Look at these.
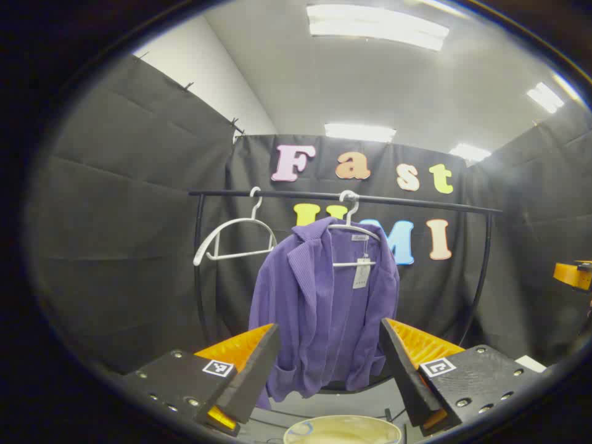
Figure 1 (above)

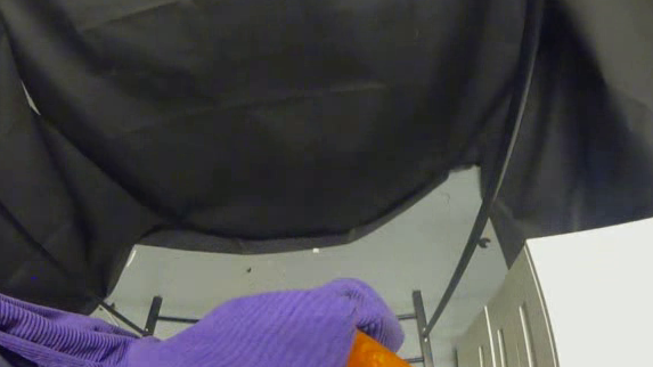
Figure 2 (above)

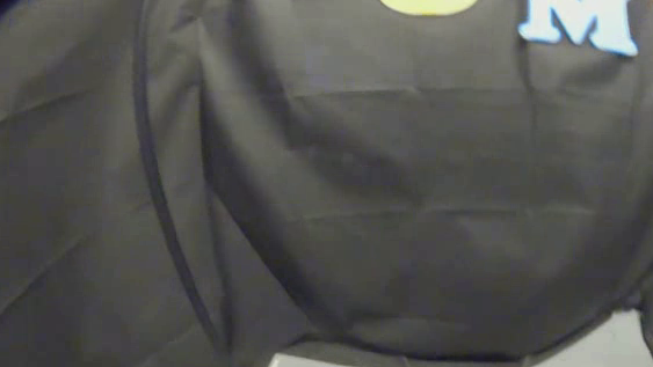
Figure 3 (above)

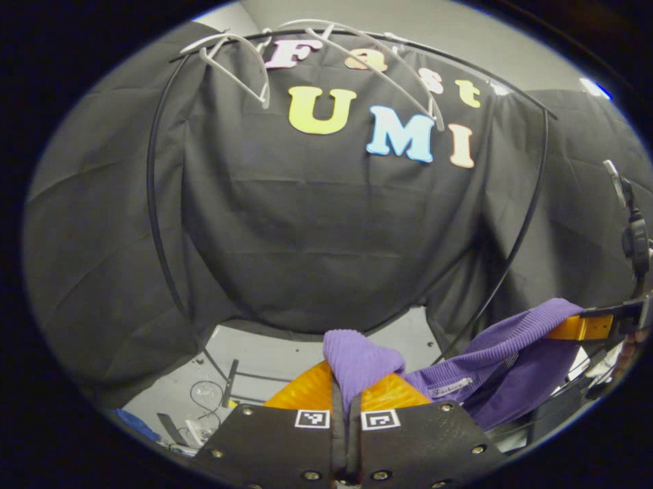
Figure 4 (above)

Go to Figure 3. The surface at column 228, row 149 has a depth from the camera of 3.3 feet.
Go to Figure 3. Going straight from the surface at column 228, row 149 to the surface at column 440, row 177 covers 1.9 feet.
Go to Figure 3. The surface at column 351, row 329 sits 3.4 feet from the camera.
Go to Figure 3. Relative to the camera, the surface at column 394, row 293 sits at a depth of 3.2 feet.
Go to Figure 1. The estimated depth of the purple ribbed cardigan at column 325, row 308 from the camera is 1.2 feet.
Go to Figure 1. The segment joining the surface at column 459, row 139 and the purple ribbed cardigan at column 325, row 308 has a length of 12.8 feet.
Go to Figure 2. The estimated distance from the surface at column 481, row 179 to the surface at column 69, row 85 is 4.7 feet.
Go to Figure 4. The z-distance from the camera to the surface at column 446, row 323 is 3.7 feet.
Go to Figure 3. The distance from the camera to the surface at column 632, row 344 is 2.6 feet.
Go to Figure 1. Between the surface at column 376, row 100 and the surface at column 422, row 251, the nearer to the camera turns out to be the surface at column 422, row 251.
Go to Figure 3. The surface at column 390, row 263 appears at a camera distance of 3.2 feet.
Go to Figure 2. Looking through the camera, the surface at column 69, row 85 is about 2.8 feet away.
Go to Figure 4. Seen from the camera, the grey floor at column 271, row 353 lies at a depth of 3.0 feet.
